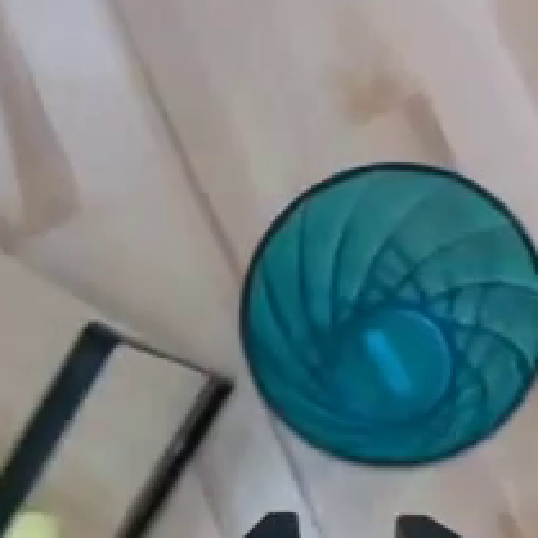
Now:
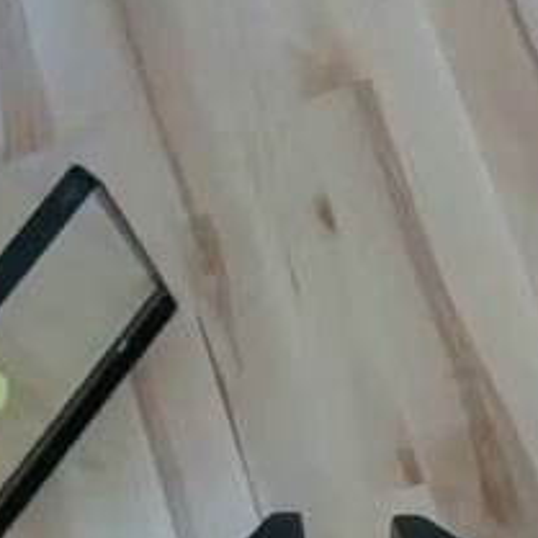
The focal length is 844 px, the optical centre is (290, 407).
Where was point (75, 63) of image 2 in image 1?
[92, 117]
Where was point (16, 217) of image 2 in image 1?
[47, 314]
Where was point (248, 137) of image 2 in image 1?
[292, 179]
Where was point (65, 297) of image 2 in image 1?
[110, 399]
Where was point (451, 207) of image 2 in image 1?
[534, 233]
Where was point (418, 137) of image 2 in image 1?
[486, 155]
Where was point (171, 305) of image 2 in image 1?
[225, 389]
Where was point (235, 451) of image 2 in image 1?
out of view
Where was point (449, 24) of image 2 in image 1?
[510, 13]
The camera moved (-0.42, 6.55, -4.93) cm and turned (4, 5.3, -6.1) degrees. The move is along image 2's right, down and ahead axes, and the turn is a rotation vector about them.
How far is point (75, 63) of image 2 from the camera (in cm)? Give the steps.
Same point in image 1: (92, 117)
Lens distortion: small
Without the rotation = (92, 117) rotated by (-4, -5.3, 6.1) degrees = (42, 152)
Parallax in y = 152 − 63 = 89 px
Pixels from centre = 152 − 407 = -255 px
Depth = (focal length × move down − pixels from centre × move ahead) / parallax = (844 × 6.55 − (-255) × (-4.93)) / 89 = (5528.2 − 1257.15) / 89 = 4271.05 / 89 = 48.0 cm
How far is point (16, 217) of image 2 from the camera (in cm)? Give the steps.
Same point in image 1: (47, 314)
Lens distortion: small
Without the rotation = (47, 314) rotated by (-4, -5.3, 6.1) degrees = (-30, 341)
Parallax in y = 341 − 217 = 124 px
Pixels from centre = 341 − 407 = -66 px
Depth = (focal length × move down − pixels from centre × move ahead) / parallax = (844 × 6.55 − (-66) × (-4.93)) / 124 = (5528.2 − 325.38) / 124 = 5202.82 / 124 = 42.0 cm
